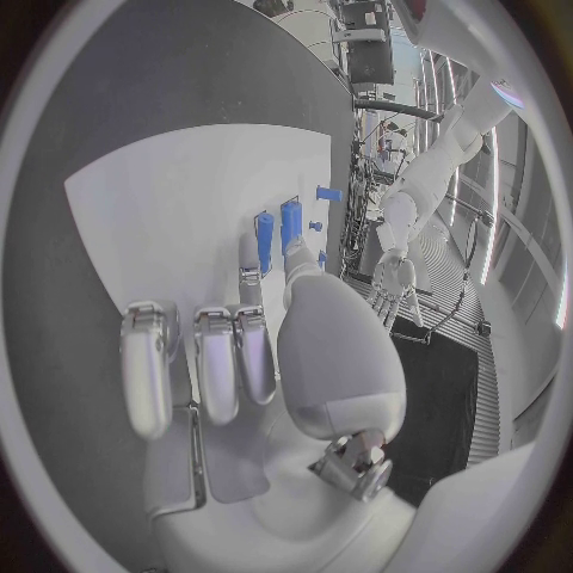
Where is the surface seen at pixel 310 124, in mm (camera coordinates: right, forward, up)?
(47, 207, 207)

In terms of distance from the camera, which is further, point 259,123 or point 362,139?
point 362,139

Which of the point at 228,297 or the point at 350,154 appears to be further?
the point at 350,154

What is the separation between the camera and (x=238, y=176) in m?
0.123

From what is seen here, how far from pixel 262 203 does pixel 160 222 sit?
3.93 inches

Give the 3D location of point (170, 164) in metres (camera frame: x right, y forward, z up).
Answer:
(-0.069, 0.075, 0.061)

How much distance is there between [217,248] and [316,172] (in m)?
0.217

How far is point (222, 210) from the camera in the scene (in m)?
0.119

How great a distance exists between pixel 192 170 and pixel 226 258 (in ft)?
0.210

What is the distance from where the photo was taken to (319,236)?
32.5 centimetres

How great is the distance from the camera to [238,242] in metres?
0.142

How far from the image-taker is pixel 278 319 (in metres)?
0.242

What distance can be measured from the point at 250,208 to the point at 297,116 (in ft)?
0.462

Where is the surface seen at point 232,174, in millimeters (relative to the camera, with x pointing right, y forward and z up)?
(-41, 118, 73)

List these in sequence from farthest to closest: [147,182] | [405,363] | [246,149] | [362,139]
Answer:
[405,363]
[362,139]
[246,149]
[147,182]

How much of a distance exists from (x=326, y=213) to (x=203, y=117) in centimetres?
30.4

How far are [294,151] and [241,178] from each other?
101 mm

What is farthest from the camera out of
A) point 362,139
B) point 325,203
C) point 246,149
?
point 362,139

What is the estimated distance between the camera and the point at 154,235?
79 mm

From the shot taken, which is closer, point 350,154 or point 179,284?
point 179,284

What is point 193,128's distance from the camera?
0.264ft

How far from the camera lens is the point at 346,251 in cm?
78.6

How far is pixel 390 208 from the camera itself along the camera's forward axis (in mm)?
302
